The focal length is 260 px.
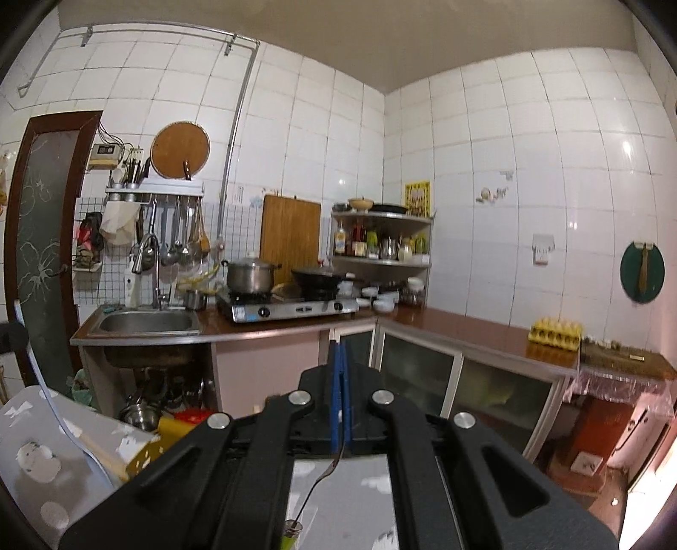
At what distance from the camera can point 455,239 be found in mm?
1697

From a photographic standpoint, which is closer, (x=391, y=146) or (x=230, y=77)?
(x=230, y=77)

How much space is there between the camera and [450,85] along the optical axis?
1.59m

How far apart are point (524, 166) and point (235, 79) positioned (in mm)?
1990

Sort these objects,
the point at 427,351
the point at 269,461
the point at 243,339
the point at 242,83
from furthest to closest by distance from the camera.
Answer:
the point at 242,83 → the point at 427,351 → the point at 243,339 → the point at 269,461

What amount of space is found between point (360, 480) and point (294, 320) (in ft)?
3.14

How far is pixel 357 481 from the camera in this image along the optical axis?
12.49 inches

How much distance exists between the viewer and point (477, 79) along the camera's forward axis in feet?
4.55

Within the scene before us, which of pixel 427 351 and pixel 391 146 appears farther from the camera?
pixel 391 146

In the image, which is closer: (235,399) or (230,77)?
(235,399)

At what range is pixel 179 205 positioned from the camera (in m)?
1.23

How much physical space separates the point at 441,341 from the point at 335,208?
123.3cm

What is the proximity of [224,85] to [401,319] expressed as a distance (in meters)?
1.89

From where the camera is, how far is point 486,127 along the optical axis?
56.02 inches

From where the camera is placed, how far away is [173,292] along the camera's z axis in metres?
1.25

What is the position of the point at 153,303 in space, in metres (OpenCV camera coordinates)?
(-1.023, 0.157, 1.187)

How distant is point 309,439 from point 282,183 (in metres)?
1.77

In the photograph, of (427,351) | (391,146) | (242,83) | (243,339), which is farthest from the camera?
(391,146)

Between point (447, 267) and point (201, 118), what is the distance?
1.94m

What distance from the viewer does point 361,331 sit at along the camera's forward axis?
56.24 inches

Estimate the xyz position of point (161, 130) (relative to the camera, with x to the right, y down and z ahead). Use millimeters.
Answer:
(-1034, -849, 1099)

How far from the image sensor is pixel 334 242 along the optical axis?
1950 millimetres

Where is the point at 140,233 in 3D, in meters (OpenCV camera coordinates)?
(-1.066, -0.227, 1.103)
